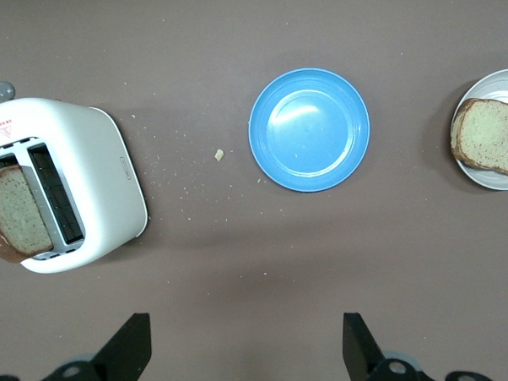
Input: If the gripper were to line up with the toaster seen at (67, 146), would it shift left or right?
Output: left
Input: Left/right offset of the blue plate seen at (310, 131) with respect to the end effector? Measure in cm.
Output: 7.9 to the right
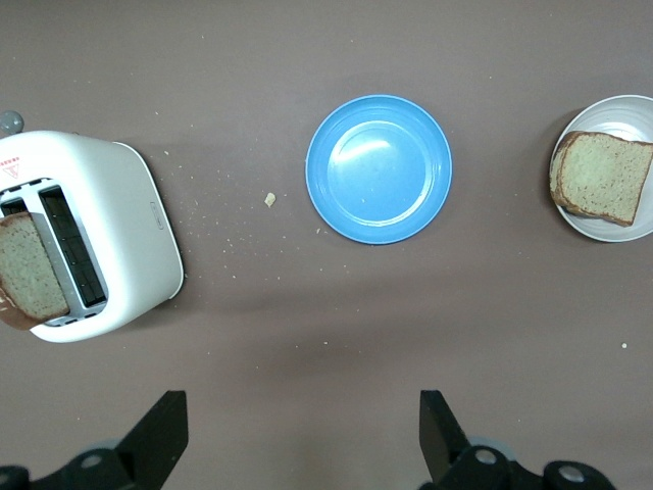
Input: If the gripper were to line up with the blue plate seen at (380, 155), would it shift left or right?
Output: right
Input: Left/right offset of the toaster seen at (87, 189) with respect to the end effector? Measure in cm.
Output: 23.9 to the left
